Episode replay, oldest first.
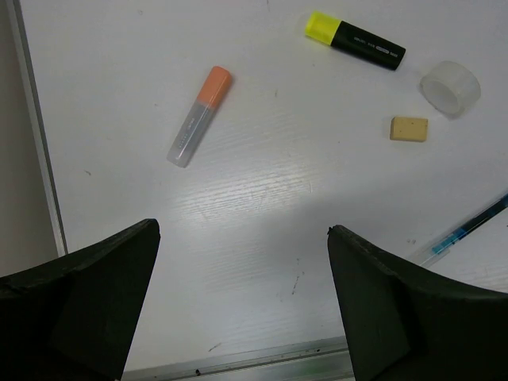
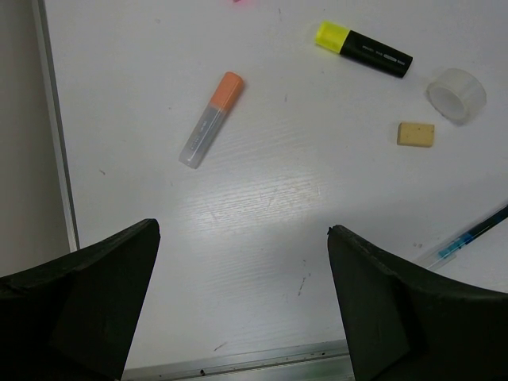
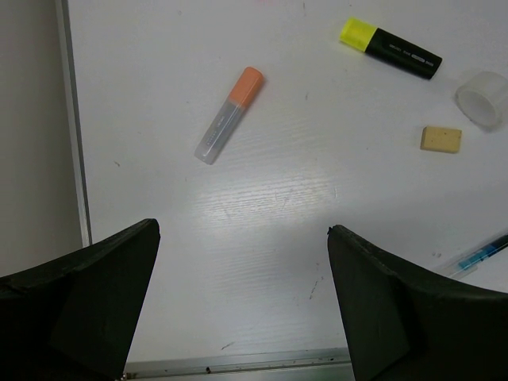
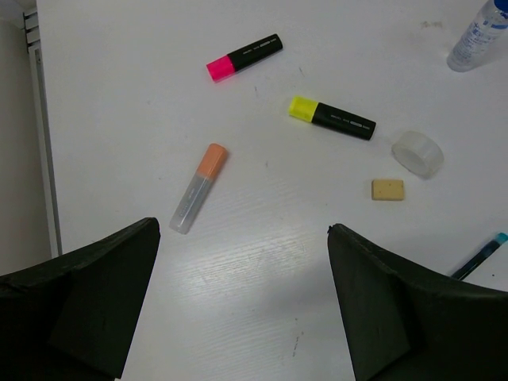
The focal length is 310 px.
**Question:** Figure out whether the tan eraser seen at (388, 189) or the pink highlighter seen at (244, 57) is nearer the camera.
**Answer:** Looks like the tan eraser.

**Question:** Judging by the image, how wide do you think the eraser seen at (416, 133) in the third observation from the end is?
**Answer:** Probably around 2.4 centimetres.

